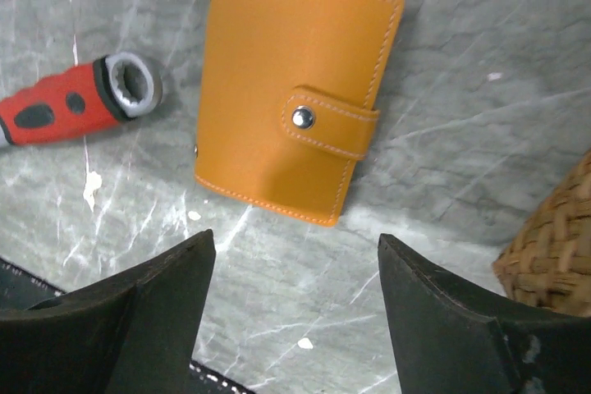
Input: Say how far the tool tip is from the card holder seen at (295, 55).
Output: 0.074 m
